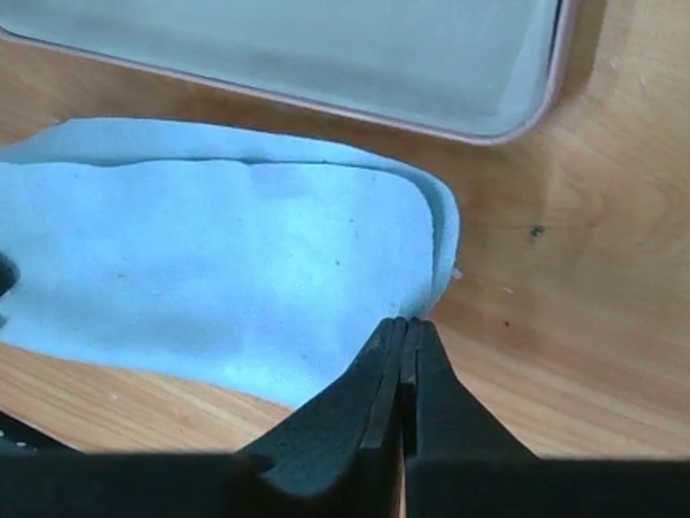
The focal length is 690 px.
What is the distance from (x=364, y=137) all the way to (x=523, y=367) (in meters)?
0.07

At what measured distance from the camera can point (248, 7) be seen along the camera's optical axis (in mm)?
170

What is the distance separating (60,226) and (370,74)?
0.09 m

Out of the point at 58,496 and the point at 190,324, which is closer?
the point at 58,496

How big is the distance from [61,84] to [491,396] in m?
0.16

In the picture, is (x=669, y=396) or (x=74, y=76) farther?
(x=74, y=76)

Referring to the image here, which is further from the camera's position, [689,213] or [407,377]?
[689,213]

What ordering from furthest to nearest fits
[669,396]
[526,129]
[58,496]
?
[669,396] > [526,129] > [58,496]

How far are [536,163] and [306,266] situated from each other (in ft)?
0.19

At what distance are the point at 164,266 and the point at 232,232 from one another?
0.02 meters

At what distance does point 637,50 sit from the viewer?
5.30 inches

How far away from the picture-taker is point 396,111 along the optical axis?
0.15 m

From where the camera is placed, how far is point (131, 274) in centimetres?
18.2

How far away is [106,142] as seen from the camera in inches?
6.88

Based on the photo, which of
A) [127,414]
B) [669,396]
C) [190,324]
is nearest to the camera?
[669,396]

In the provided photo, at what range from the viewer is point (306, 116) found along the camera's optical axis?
0.18 metres

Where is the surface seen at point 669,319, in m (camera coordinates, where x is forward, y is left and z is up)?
(0.153, -0.076, -0.014)

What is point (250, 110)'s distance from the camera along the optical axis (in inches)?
7.39

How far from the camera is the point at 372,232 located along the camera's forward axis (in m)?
0.15

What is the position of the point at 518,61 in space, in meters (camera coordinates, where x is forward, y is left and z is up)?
(0.138, -0.036, 0.041)

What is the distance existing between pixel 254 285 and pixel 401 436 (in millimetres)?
82

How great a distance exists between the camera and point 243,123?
0.19 m

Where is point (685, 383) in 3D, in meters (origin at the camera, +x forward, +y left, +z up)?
(0.157, -0.082, -0.030)
